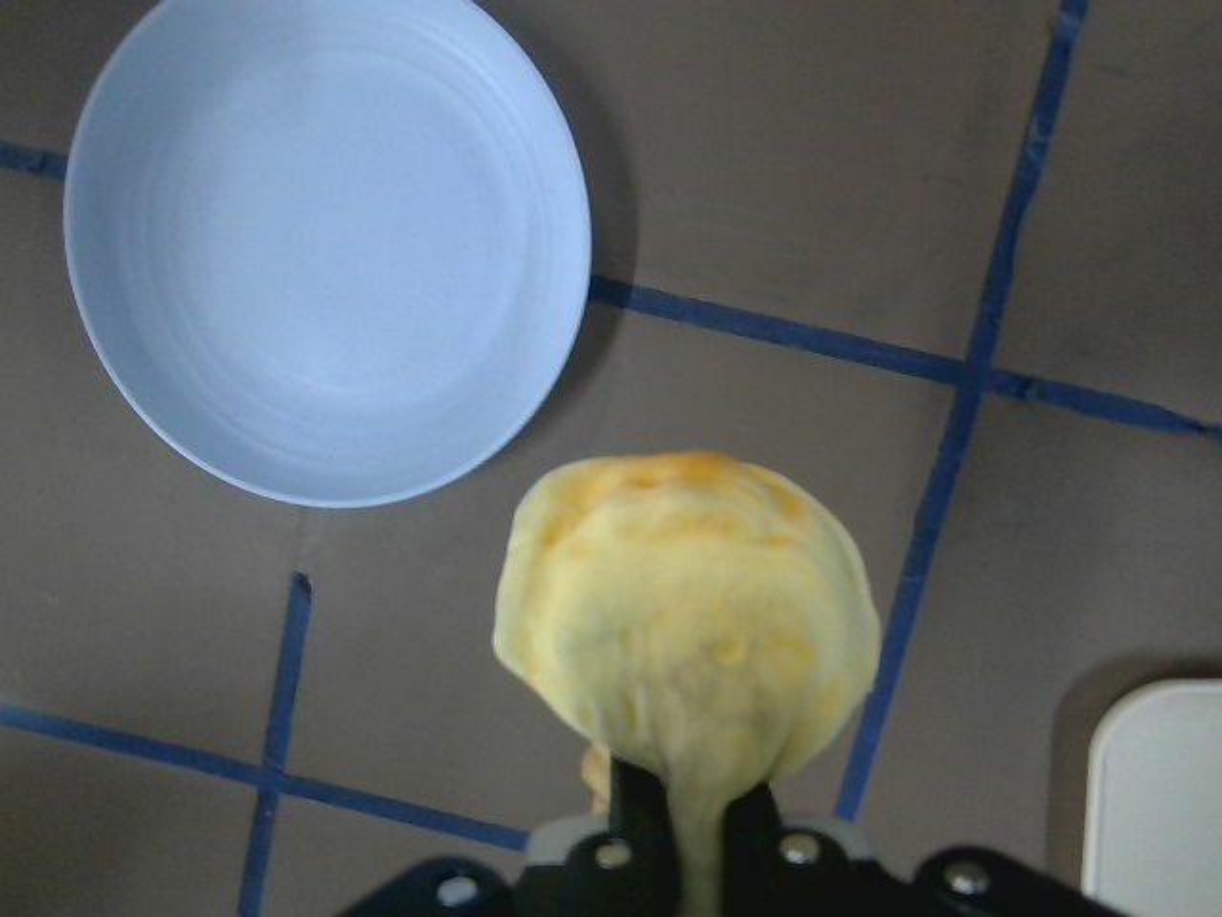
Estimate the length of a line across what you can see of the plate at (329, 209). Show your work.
Real size ≈ 19.6 cm
Edges: (67, 253), (589, 253)
Size in the image = 589 - 67 = 522 px
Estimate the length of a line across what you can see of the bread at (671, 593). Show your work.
Real size ≈ 6.2 cm
Edges: (577, 462), (797, 767)
Size in the image = sqrt((797 - 577)^2 + (767 - 462)^2) = 376 px
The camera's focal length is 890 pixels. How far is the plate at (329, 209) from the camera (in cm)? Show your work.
Depth = focal length * real size / size in the image = 890 * 19.6 / 522 = 33.4 cm
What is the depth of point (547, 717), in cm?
37.6
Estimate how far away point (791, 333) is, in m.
0.346
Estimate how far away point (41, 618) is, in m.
0.383
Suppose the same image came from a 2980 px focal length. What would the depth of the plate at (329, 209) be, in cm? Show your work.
Depth = focal length * real size / size in the image = 2980 * 19.6 / 522 = 111.9 cm
